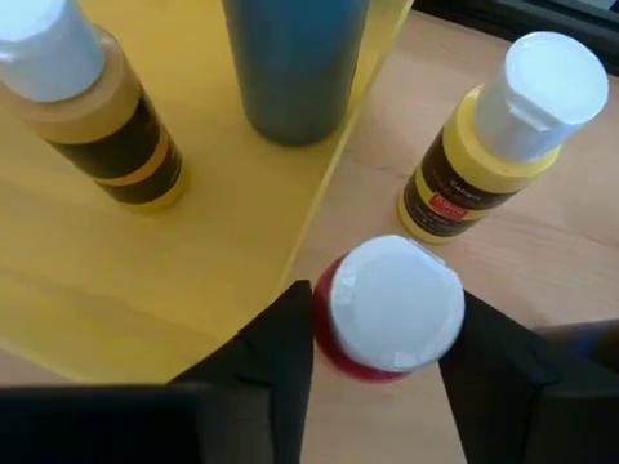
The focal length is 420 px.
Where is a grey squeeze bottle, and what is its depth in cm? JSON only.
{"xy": [295, 58], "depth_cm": 13.9}
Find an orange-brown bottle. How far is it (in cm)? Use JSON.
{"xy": [89, 103], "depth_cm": 11.1}
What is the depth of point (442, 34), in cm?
22.6
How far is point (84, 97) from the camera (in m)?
0.109
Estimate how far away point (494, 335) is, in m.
0.075
